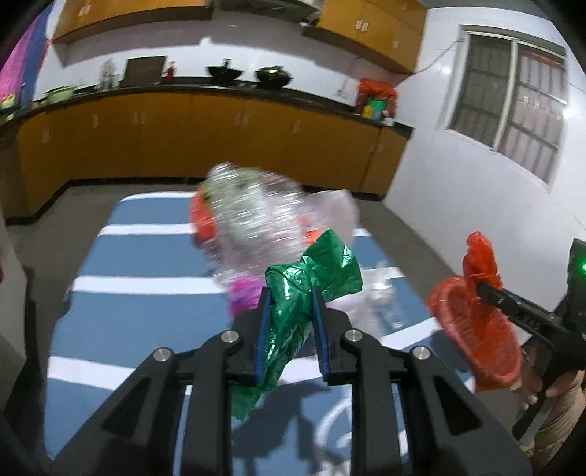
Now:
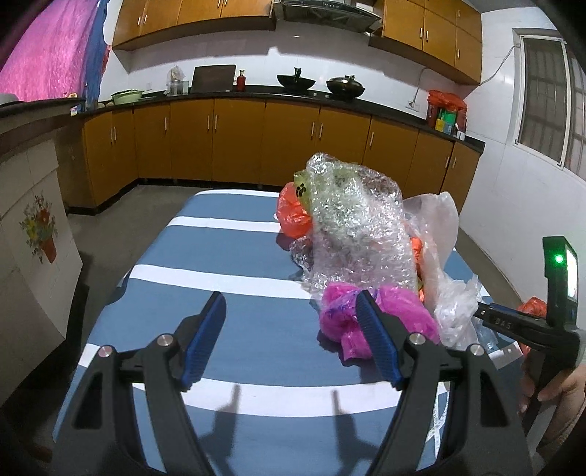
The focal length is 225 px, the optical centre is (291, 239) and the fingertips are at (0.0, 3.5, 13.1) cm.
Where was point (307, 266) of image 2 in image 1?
[217, 263]
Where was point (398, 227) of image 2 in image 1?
[295, 224]
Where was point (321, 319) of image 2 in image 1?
[229, 310]
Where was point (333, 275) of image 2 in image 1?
[239, 271]
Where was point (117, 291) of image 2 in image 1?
[64, 305]
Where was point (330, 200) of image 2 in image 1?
[232, 205]
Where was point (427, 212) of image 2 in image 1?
[326, 207]
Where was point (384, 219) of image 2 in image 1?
[281, 219]
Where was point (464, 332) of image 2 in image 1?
[359, 315]
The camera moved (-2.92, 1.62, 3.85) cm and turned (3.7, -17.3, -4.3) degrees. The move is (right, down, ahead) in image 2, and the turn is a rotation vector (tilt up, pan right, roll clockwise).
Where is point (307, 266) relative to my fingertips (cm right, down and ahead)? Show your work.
In image 1: (217, 263)
Lens distortion: too large to triangulate
Depth ≈ 25.7 cm
Right of the camera = (x − centre x) × depth / focal length = (307 − 291) × 25.7 / 225 = 1.8 cm
Down from the camera = (y − centre y) × depth / focal length = (266 − 239) × 25.7 / 225 = 3.1 cm
Offset = (right, down, depth) − fingertips = (1.8, 3.1, 25.7) − (0.0, 3.5, 13.1) = (1.8, -0.4, 12.6) cm
Would closing now pinch that exact spot? no
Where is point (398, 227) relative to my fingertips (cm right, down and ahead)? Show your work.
In image 1: (295, 224)
Lens distortion: too large to triangulate
Depth ≈ 21.9 cm
Right of the camera ≈ 11.3 cm
Down from the camera ≈ -1.3 cm
Offset = (right, down, depth) − fingertips = (11.3, -1.3, 21.9) − (0.0, 3.5, 13.1) = (11.3, -4.8, 8.8) cm
Would closing now pinch that exact spot? no
